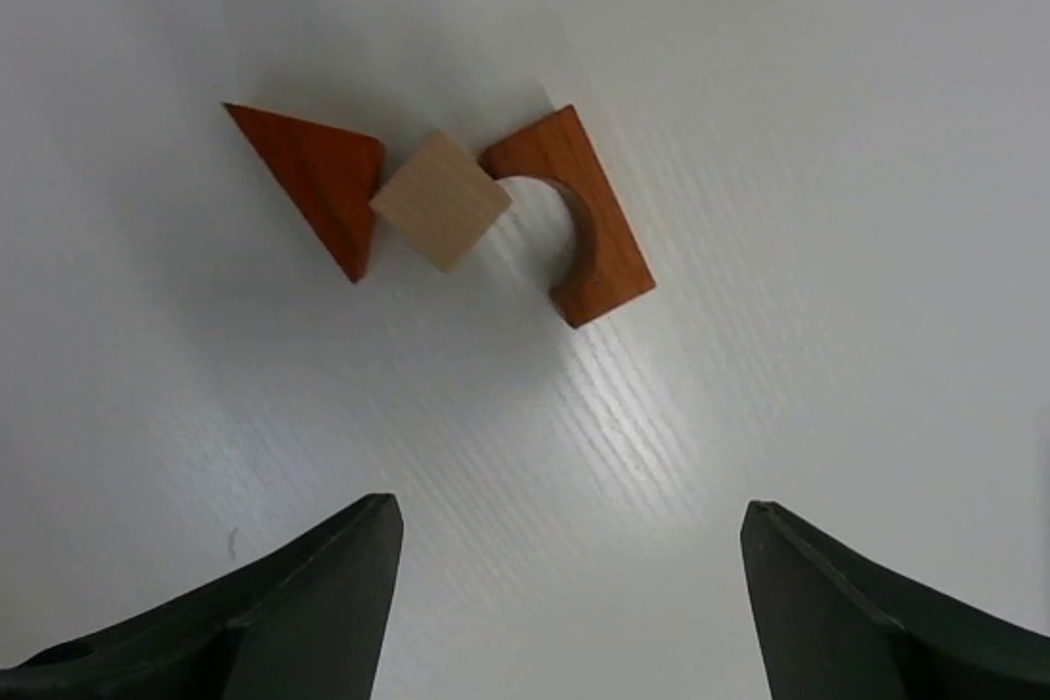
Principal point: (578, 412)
1. Measured from the camera, what are the coordinates of the reddish-brown triangular wedge along x right, y down, z forward? Please use millimetres.
(-72, -65, 207)
